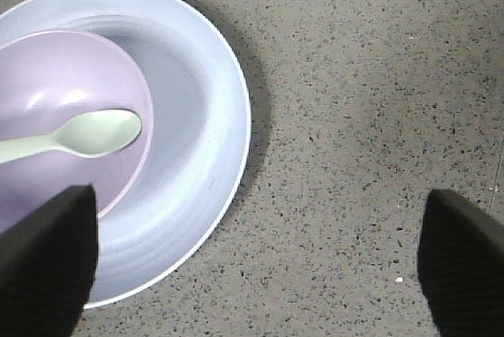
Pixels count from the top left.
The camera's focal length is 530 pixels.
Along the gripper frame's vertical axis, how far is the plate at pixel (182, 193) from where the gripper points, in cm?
In the end effector's frame, the vertical correction needed to align with the plate at pixel (182, 193) is 11.8 centimeters down.
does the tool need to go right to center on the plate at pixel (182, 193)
No
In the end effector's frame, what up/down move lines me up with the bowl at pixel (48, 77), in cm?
The up/down move of the end effector in its own frame that lines it up with the bowl at pixel (48, 77) is 5.7 centimeters down.
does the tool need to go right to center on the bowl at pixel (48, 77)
No
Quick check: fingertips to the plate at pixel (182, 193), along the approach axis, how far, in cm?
Moving straight along its axis, the tool tip reaches the level of the plate at pixel (182, 193) after 20.4 centimeters.
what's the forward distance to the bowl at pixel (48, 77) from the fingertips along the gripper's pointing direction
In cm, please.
Along the gripper's pointing direction, the bowl at pixel (48, 77) lies ahead of the fingertips by 26.3 centimeters.
